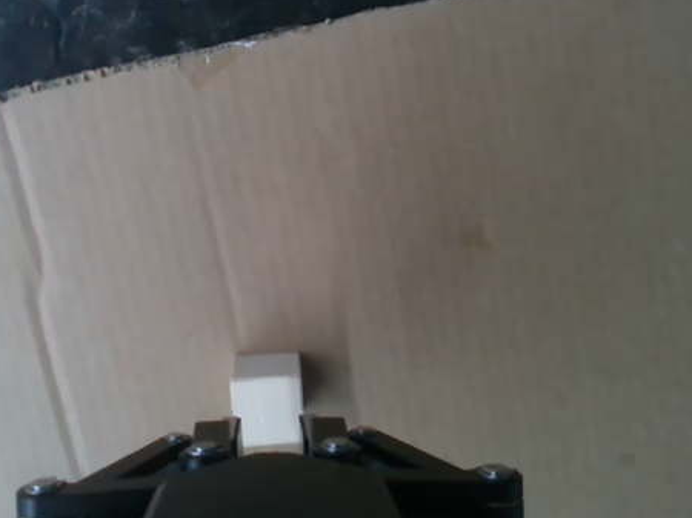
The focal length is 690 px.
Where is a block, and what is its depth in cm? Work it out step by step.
Location: (266, 395)
Endpoints: (230, 405), (302, 401)
Span in pixels = sqrt((302 - 230)^2 + (405 - 401)^2) = 72 px
True span ≈ 3.1 cm
Depth = focal length * true span / span in pixels = 690 * 3.1 / 72 = 29.7 cm
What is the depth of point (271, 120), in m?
0.301
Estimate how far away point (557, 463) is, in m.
0.331
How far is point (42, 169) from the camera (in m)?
0.304
